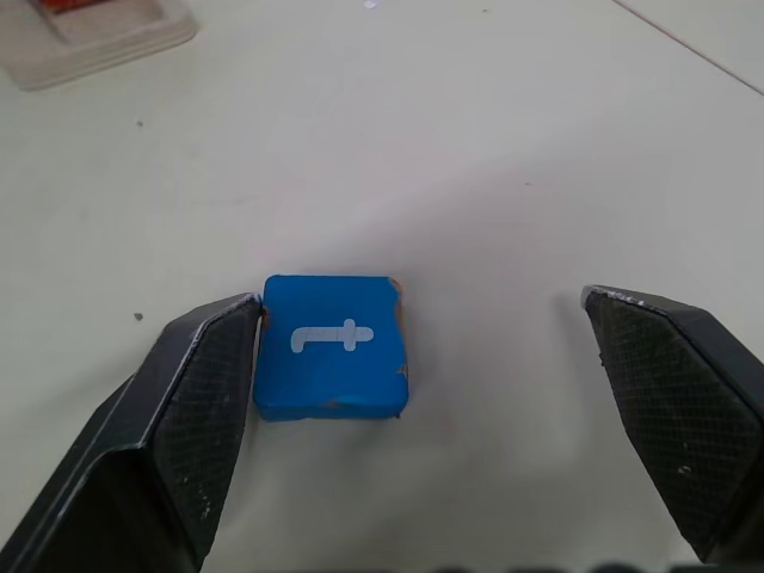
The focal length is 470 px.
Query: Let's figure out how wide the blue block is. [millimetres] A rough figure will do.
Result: 30
